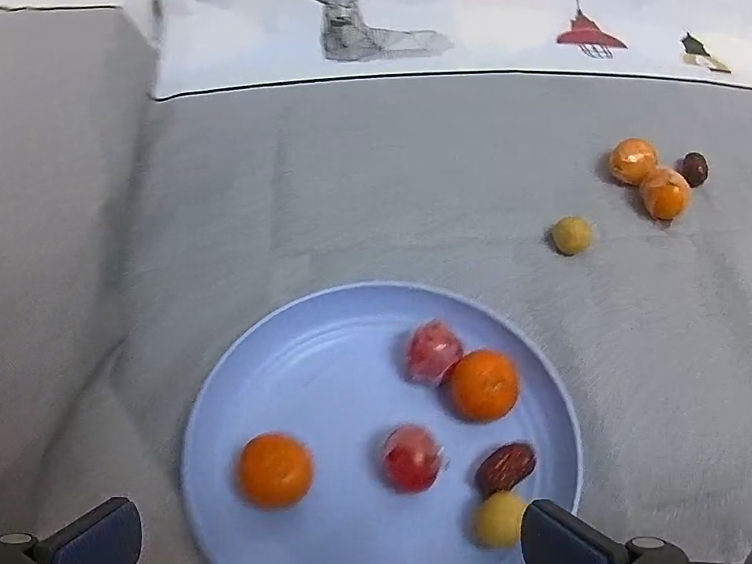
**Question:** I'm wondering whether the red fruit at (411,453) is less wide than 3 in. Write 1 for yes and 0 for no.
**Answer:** 1

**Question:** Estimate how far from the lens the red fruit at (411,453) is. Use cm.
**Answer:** around 27.5 cm

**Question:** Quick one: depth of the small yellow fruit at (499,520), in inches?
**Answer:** around 10.4 in

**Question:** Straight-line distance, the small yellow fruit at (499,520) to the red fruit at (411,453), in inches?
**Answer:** around 2.1 in

